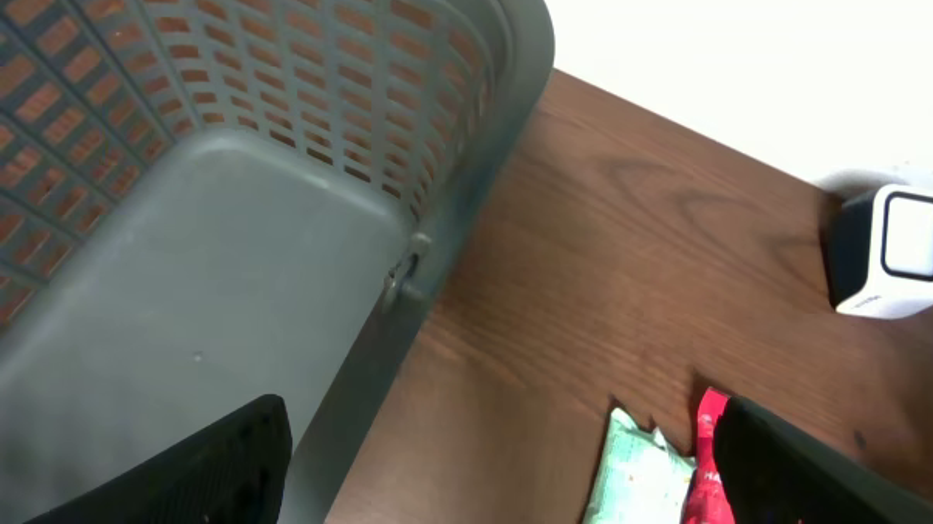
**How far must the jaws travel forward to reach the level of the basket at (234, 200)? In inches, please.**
13.8 inches

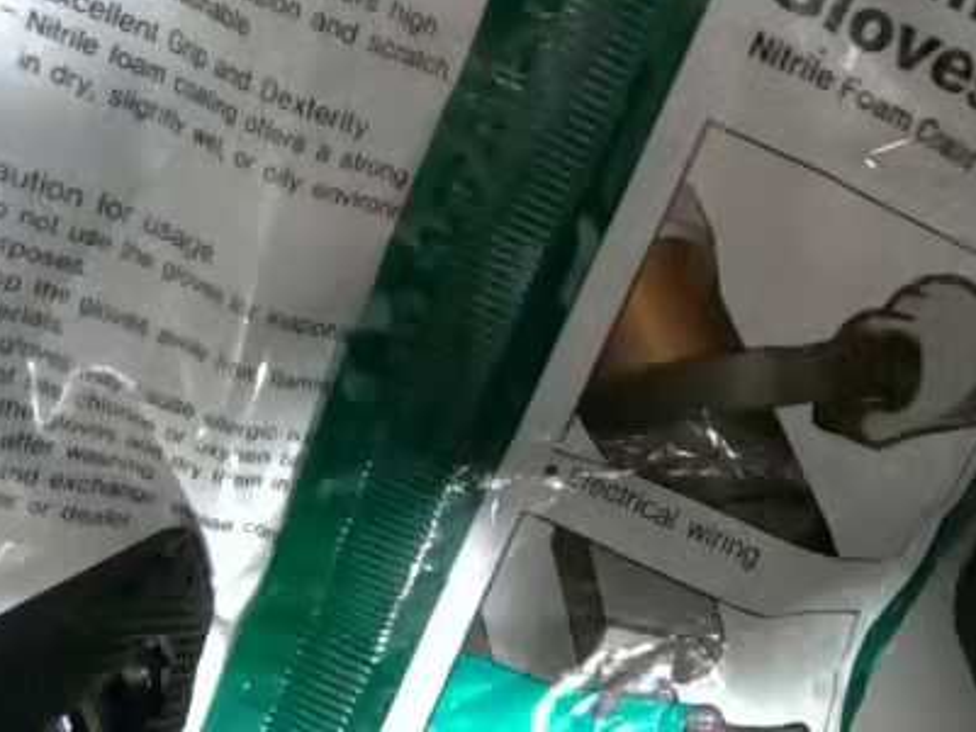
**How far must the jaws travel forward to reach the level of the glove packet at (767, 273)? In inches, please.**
0.7 inches

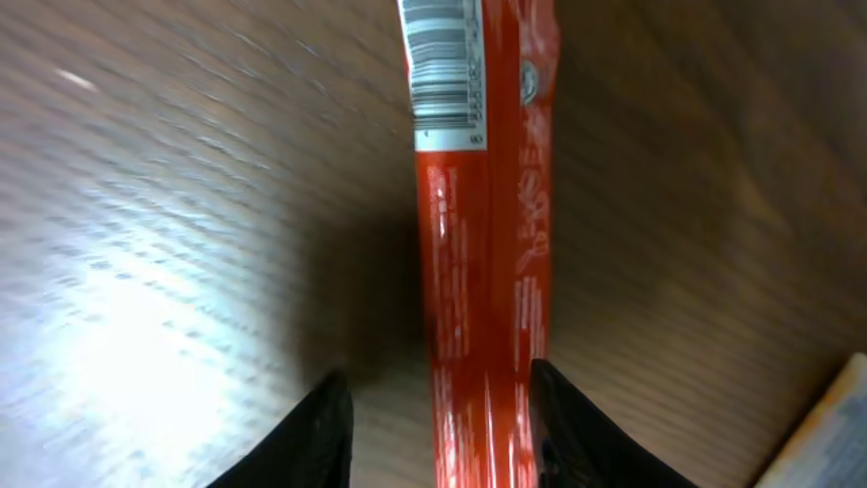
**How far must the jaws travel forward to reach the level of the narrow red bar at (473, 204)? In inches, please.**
0.3 inches

